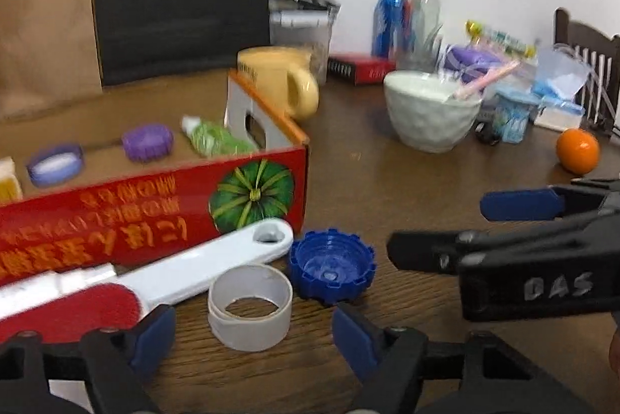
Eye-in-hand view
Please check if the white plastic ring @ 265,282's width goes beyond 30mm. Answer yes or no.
yes

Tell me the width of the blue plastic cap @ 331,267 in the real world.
52mm

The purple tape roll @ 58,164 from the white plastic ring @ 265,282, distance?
276mm

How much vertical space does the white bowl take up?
66mm

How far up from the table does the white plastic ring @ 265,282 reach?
23mm

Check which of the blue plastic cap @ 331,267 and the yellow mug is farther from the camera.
the yellow mug

